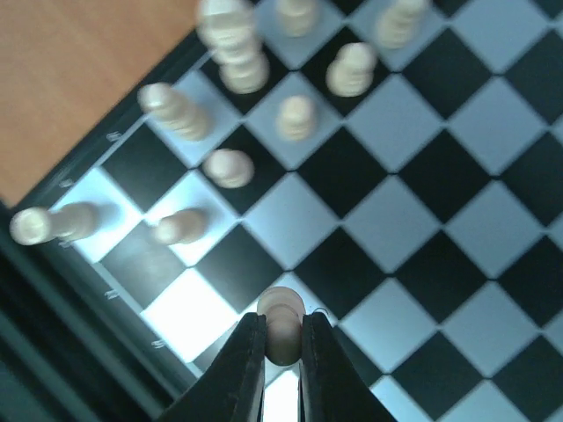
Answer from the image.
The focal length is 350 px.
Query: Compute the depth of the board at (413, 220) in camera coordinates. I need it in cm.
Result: 15.2
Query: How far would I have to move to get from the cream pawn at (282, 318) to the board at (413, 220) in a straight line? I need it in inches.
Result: 3.4
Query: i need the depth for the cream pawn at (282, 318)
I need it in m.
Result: 0.095
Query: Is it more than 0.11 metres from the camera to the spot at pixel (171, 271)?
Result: Yes.
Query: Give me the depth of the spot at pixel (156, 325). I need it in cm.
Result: 15.8
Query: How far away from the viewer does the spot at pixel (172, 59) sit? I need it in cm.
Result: 15.5
